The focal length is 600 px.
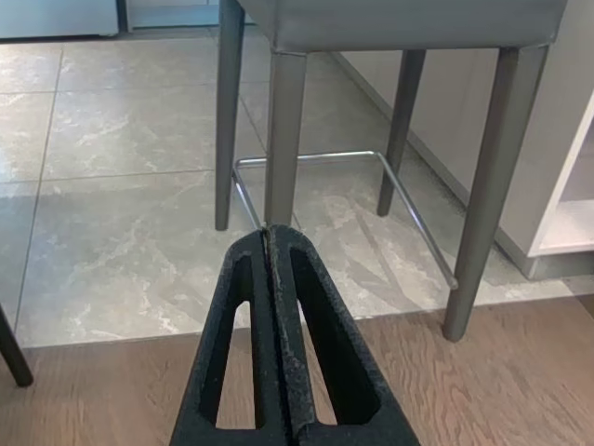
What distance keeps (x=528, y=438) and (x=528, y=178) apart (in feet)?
1.577

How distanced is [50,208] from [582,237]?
3.769ft

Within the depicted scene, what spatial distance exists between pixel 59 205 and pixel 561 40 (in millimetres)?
1089

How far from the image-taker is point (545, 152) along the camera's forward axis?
1.146m

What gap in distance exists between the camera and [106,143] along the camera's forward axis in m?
1.676

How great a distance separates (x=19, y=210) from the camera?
1362 mm

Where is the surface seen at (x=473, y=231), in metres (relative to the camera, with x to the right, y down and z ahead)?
(0.283, 0.016, 1.020)

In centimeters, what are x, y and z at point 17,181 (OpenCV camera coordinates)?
(-71.8, -11.0, 147.3)

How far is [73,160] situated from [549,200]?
1.147 meters

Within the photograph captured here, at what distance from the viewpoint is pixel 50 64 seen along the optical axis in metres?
2.158

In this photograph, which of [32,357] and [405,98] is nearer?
[32,357]

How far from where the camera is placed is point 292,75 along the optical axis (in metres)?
0.797

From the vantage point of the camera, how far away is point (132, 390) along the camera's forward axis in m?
0.963

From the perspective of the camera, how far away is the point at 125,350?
103.4cm

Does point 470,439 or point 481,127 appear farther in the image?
point 481,127

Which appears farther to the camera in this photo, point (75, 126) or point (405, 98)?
point (75, 126)

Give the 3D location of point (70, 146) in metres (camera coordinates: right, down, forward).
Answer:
(-0.642, -0.217, 1.648)

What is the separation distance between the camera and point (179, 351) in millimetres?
1045

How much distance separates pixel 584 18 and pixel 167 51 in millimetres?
1653

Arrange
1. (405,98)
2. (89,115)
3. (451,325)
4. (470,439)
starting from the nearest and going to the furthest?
(470,439), (451,325), (405,98), (89,115)

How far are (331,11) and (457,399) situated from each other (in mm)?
653

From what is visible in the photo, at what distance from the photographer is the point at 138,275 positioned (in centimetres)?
120.8

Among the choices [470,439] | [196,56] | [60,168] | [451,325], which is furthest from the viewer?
[196,56]
